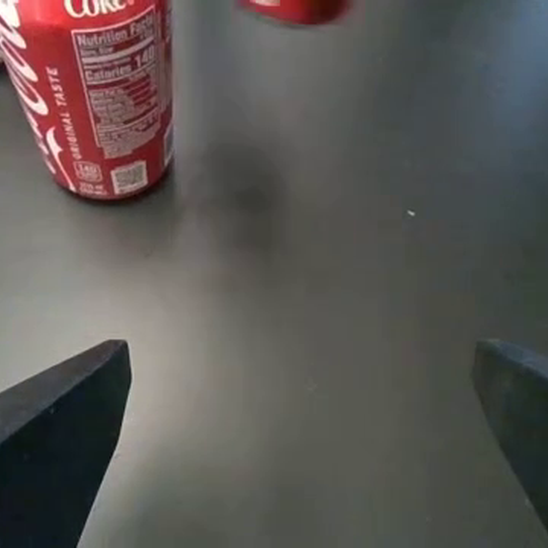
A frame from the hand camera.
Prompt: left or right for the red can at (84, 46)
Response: Left.

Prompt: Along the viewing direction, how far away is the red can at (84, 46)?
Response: Approximately 0.162 metres.

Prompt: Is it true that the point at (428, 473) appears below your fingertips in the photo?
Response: Yes.

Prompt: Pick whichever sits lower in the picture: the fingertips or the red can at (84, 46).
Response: The fingertips.

